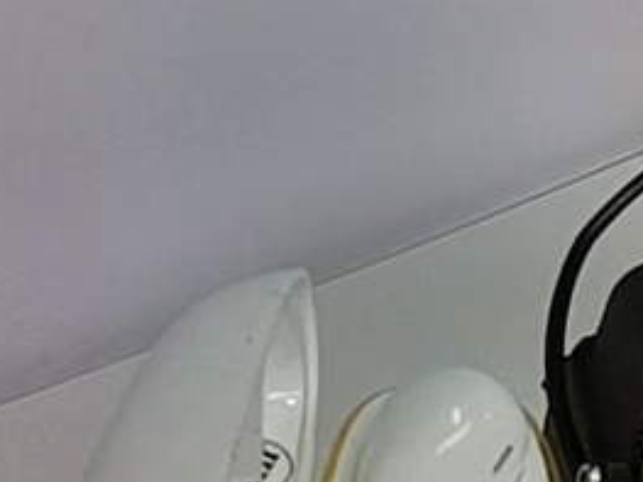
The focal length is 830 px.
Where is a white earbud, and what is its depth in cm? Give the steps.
Pixel: (446, 451)
Endpoints: (370, 432), (518, 477)
Size in the image = √((518 − 370)² + (477 − 432)²) = 155 px
Actual size ≈ 1.6 cm
Depth = focal length × actual size ÷ size in the image = 830 × 1.6 ÷ 155 = 8.6 cm
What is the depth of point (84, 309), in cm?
59.0
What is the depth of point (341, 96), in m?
0.681
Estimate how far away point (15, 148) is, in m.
0.531
